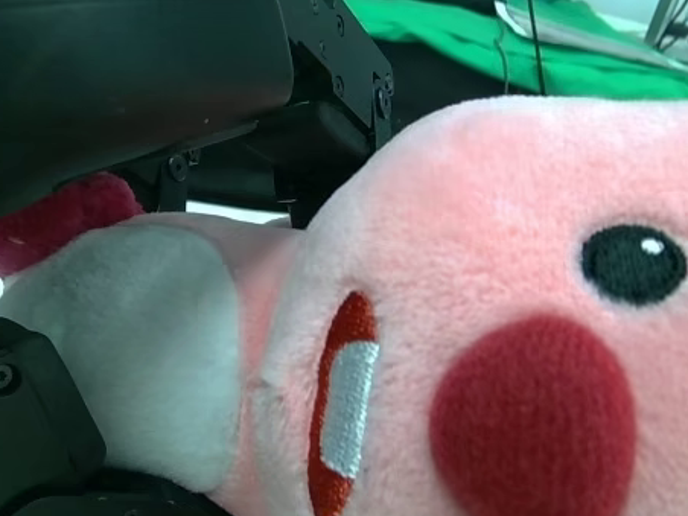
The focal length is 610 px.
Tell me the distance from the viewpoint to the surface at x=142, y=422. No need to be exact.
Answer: Roughly 4 inches from the viewpoint.
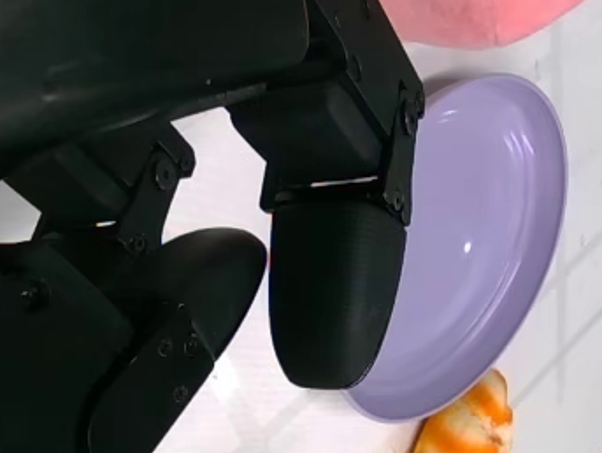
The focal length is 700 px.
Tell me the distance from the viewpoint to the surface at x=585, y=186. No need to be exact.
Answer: Roughly 20 inches from the viewpoint.
